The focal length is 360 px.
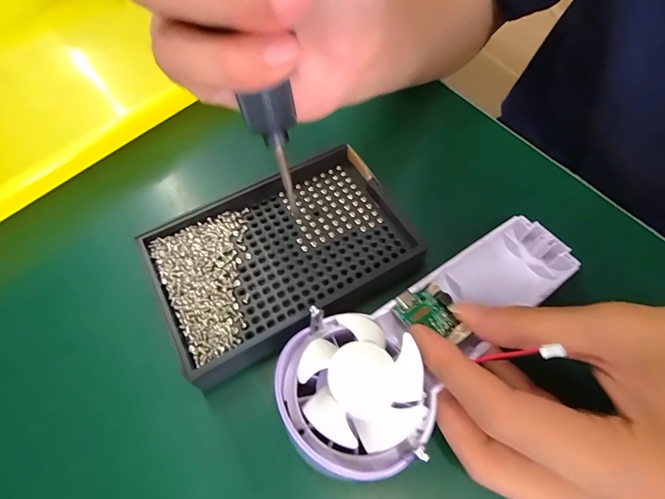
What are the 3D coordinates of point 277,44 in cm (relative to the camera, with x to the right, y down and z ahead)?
(-1.7, -6.3, 11.1)

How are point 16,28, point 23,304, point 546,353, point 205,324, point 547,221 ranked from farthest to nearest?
point 23,304 → point 16,28 → point 547,221 → point 205,324 → point 546,353

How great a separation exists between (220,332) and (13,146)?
39.0 centimetres

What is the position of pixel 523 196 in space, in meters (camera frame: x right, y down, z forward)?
(0.150, -0.042, 0.284)

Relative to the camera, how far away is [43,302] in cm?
47.8

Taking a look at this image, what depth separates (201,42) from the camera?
10.5 cm

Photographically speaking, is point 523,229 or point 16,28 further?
point 16,28

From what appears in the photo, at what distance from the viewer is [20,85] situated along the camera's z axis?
1.184 ft

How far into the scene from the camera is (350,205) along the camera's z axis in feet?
0.719

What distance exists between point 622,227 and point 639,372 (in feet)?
0.534

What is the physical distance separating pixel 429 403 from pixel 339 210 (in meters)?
0.117

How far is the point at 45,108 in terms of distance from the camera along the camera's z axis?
1.279 feet

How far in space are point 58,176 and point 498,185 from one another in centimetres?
47.7

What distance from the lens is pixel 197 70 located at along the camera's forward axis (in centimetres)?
11.1

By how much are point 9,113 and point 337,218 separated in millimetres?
390

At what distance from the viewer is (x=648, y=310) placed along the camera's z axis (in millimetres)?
134

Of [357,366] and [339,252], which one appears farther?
[339,252]

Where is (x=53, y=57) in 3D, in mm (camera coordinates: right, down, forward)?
(-278, -190, 359)

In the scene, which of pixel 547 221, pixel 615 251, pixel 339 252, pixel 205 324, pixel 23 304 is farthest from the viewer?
pixel 23 304

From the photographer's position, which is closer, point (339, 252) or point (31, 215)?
point (339, 252)

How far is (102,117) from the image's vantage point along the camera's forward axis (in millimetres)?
432

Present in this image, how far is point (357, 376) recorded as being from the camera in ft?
0.444

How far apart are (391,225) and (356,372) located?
100mm
